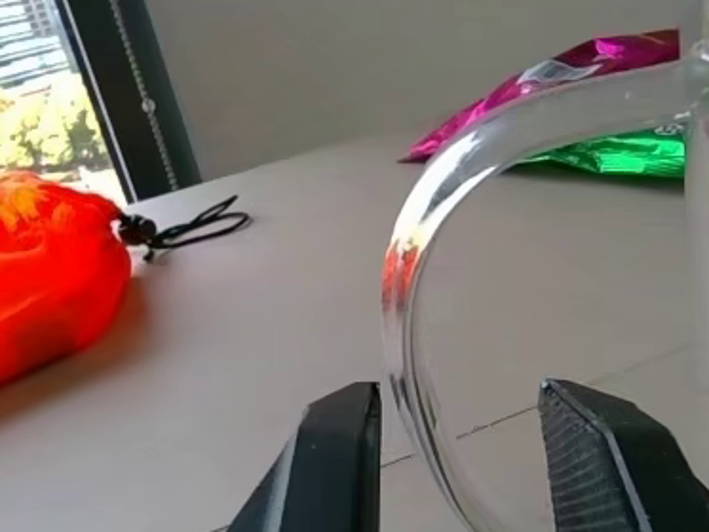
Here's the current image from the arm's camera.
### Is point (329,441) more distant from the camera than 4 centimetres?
Yes

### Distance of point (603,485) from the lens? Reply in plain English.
7.2 centimetres.

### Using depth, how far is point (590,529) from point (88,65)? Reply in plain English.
I get 65.7 centimetres.

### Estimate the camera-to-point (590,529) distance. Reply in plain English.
It's roughly 7.5 centimetres from the lens.

